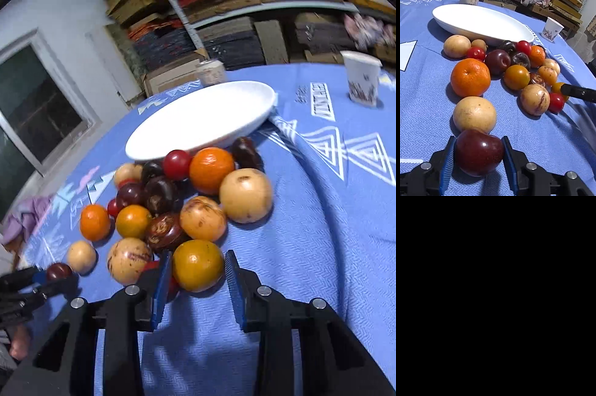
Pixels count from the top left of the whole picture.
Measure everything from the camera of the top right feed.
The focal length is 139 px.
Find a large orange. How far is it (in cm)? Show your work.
Position in the image: (470, 77)
Edge pixels: (450, 79), (490, 75)
Size in the image = sqrt((490 - 450)^2 + (79 - 75)^2) = 40 px
Actual size: about 4.5 cm
Depth = focal length * actual size / size in the image = 139 * 4.5 / 40 = 15.6 cm
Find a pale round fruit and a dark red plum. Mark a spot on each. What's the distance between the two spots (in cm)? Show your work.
Pale round fruit: pixel (475, 114), depth: about 12.6 cm
Dark red plum: pixel (479, 155), depth: about 9.3 cm
Offset in the image plane: about 2.7 cm
Depth offset = 12.6 - 9.3 = 3.3 cm
Distance = sqrt(offset in the image plane^2 + depth offset^2) = sqrt(2.7^2 + 3.3^2) = 4.3 cm
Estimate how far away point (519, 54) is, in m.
0.207
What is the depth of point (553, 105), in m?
0.187
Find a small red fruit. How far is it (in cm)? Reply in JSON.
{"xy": [555, 102], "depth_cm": 18.5}
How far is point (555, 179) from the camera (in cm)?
6.5
